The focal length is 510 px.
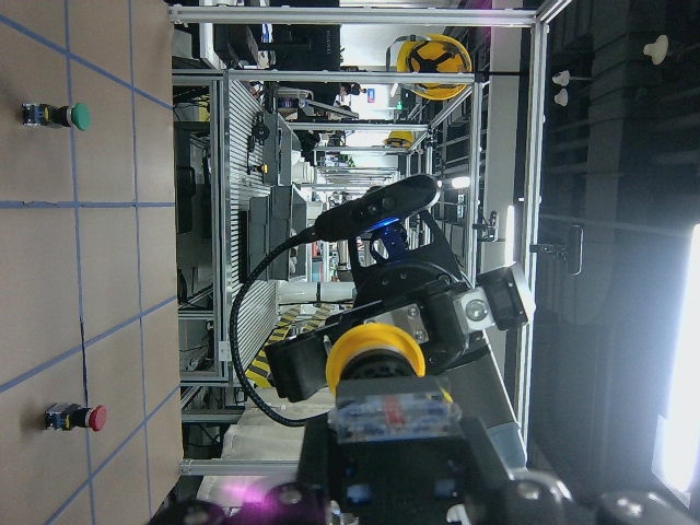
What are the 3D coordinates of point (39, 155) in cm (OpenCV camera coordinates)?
(-45.4, -15.2, 72.6)

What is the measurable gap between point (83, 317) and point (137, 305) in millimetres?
189

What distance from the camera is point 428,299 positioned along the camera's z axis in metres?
0.23

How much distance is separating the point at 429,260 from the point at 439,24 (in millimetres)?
1150

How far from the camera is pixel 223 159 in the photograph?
1.68m

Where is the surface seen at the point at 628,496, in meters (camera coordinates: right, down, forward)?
(0.056, 0.049, 0.107)

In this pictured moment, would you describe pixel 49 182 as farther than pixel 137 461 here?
No

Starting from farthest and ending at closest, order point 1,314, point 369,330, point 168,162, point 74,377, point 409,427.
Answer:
1. point 168,162
2. point 74,377
3. point 1,314
4. point 369,330
5. point 409,427

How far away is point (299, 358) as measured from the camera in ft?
0.87

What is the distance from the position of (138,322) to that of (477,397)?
80.9 cm

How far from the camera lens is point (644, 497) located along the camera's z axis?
0.11 meters

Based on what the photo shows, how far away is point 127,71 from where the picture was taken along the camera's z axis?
3.214ft

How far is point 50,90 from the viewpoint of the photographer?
0.75 meters

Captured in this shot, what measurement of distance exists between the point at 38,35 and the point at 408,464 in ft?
2.72

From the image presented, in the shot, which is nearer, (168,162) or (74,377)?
(74,377)

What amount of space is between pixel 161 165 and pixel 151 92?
0.15 metres

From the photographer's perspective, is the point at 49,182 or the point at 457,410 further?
the point at 49,182

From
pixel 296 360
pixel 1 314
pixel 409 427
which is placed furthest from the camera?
pixel 1 314

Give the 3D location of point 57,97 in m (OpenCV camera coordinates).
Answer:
(-0.450, -0.246, 0.762)

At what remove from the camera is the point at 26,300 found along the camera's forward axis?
69.3 centimetres

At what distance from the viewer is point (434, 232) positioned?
330mm

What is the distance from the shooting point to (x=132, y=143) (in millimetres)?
1004

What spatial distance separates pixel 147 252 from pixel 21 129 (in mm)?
406
